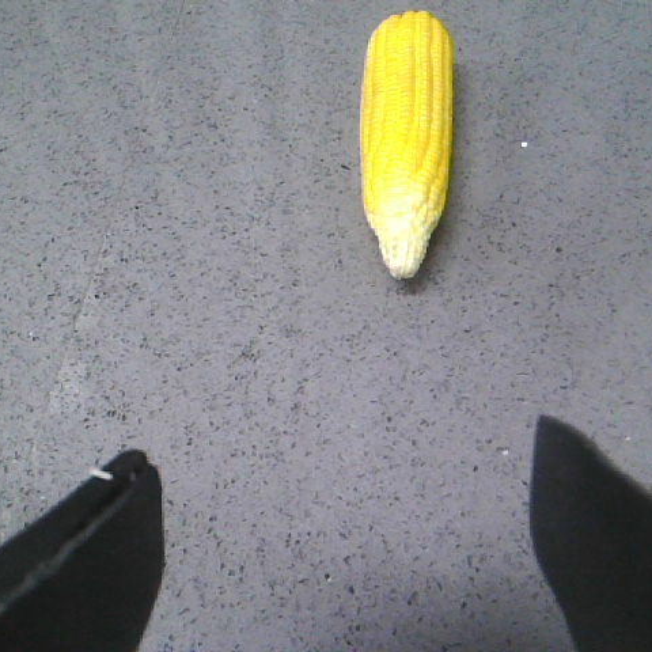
What direction, left or right, puts the gripper in line with the corn?
Answer: right
Would a 10 cm advance of the TCP along its approach vector fall short of the corn? Write 1 for yes and 0 for no.
Answer: 1
Point the gripper at the corn: going by the camera picture, up or down?
Answer: up
